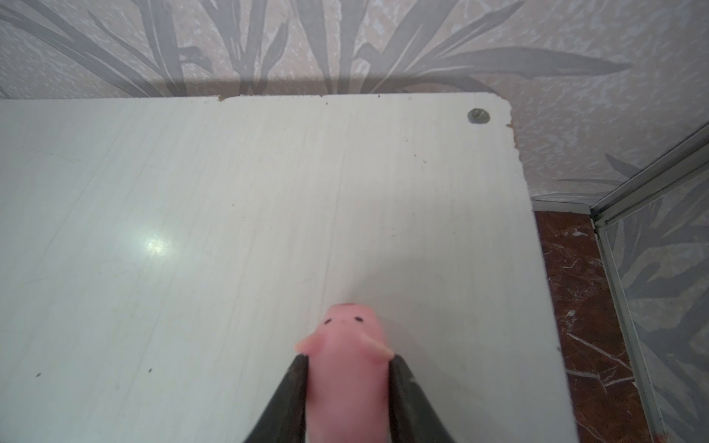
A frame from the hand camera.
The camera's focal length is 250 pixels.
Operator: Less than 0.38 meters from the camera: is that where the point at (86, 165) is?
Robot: Yes.
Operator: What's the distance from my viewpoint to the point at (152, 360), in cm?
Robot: Approximately 11.3 centimeters.
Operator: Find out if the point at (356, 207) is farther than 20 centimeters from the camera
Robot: No.
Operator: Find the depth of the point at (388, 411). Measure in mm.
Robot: Approximately 80 millimeters.
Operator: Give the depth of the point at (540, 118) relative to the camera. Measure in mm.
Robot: Approximately 363 millimeters.
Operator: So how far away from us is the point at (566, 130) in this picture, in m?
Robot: Approximately 0.371 meters.
